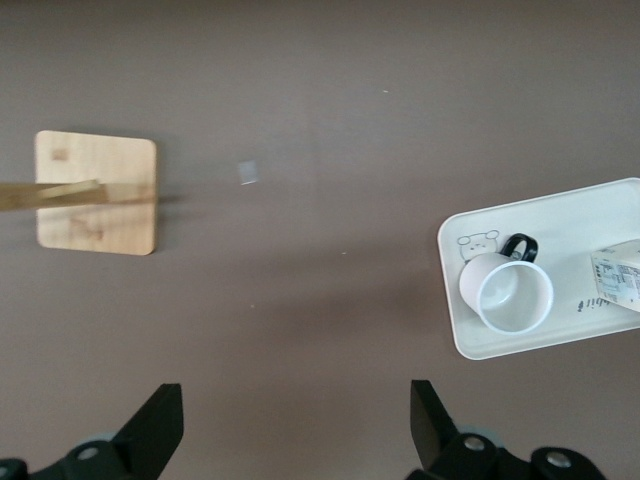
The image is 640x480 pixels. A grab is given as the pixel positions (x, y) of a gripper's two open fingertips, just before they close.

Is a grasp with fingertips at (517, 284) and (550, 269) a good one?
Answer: Yes

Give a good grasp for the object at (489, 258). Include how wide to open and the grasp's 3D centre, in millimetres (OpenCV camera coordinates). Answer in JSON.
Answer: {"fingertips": [[473, 329], [487, 304]], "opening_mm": 38, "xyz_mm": [209, 96, 513]}

